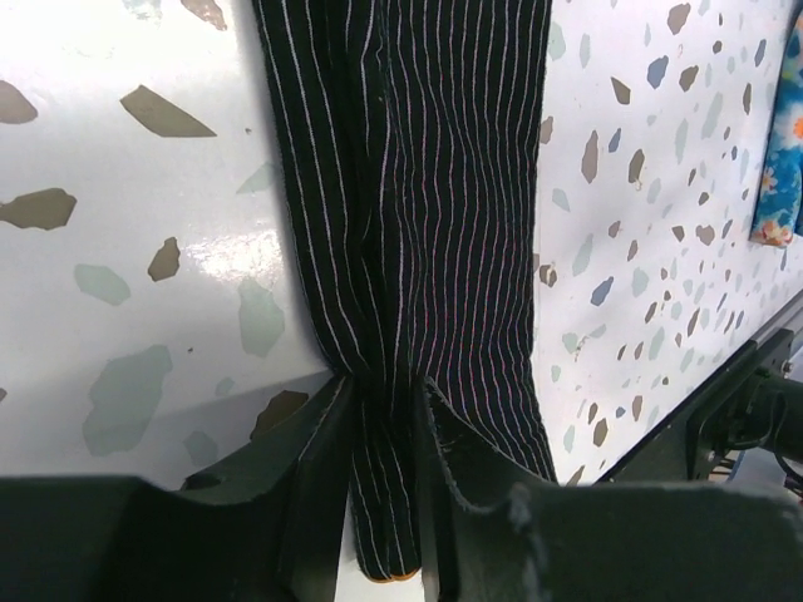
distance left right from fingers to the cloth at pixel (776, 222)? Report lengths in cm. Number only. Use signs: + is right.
+26.5
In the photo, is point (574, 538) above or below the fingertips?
below
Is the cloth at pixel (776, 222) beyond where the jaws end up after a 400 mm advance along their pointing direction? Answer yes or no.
no
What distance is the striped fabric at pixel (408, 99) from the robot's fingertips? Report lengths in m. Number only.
0.082
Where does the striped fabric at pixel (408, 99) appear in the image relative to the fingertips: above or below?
above
